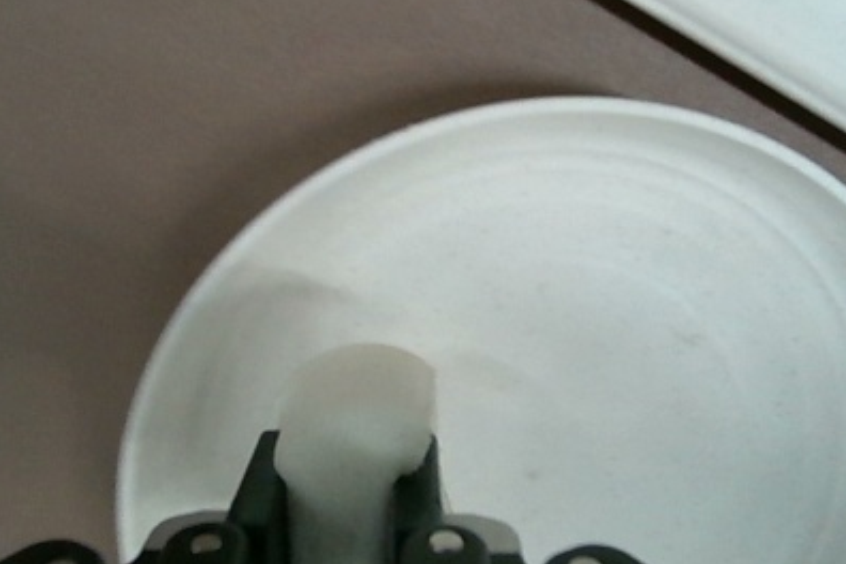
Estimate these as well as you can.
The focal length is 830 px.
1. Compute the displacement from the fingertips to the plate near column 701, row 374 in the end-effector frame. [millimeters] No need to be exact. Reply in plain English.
Estimate: 85 mm to the right, 16 mm up and 40 mm forward.
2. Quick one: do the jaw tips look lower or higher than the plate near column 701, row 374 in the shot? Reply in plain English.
The jaw tips are lower in the shot.
